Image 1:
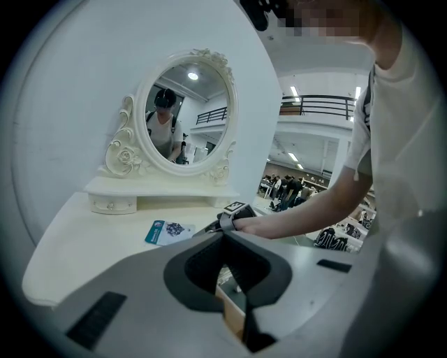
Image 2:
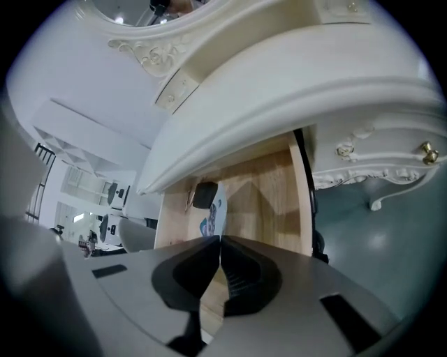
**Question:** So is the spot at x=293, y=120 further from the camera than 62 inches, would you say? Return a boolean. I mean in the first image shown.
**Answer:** true

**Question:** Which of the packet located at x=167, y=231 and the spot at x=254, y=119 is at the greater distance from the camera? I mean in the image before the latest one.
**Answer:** spot at x=254, y=119

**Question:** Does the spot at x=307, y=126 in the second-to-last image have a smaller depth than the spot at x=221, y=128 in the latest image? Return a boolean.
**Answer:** false

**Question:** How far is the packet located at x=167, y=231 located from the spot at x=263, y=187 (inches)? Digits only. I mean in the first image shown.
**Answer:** 232.0

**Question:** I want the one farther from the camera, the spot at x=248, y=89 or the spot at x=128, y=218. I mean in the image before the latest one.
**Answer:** spot at x=248, y=89

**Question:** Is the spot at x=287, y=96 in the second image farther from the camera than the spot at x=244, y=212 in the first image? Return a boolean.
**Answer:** false

